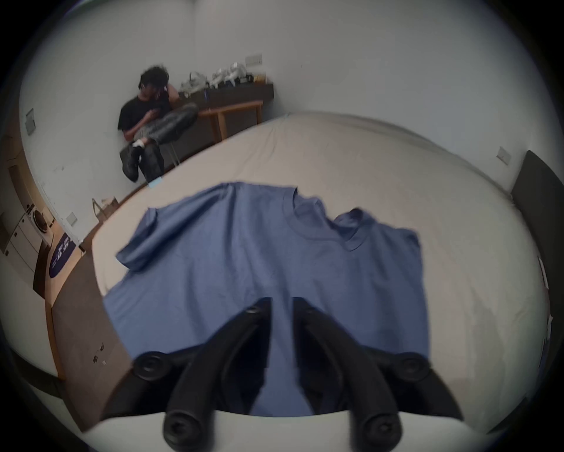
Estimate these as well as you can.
camera-to-point at x=286, y=128 distance: 692 millimetres
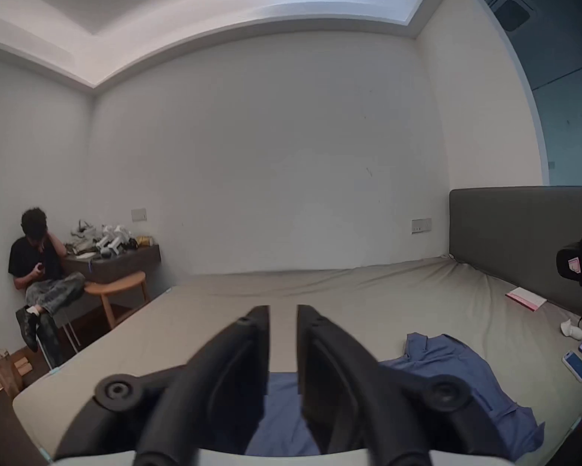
camera-to-point at x=298, y=288 distance: 1173 millimetres
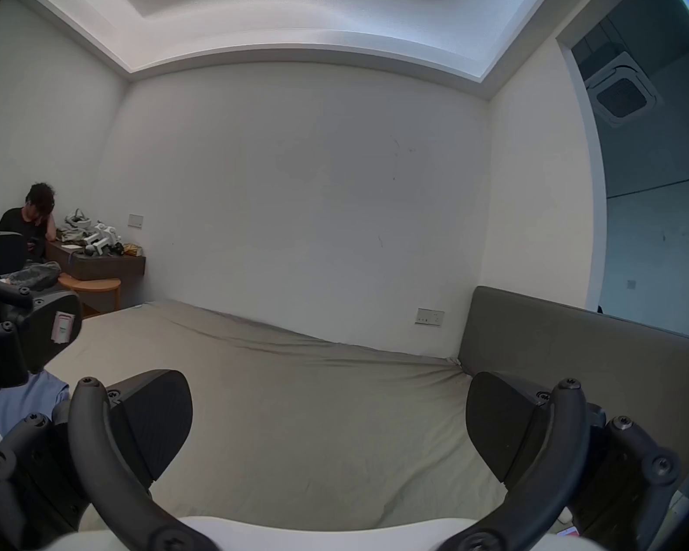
camera-to-point at x=444, y=339 distance: 1467 millimetres
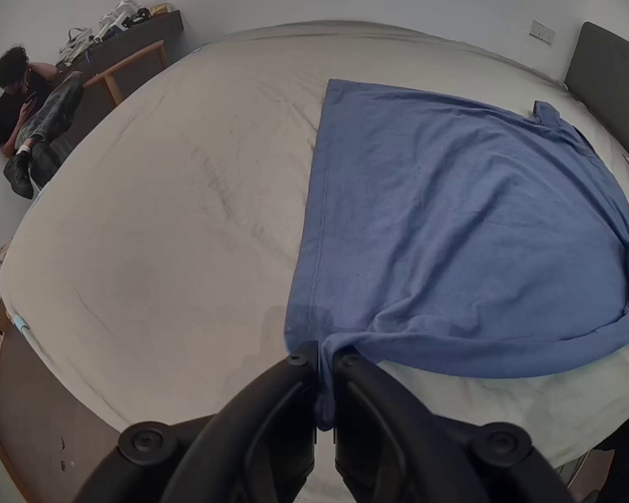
camera-to-point at x=335, y=114 distance: 336 millimetres
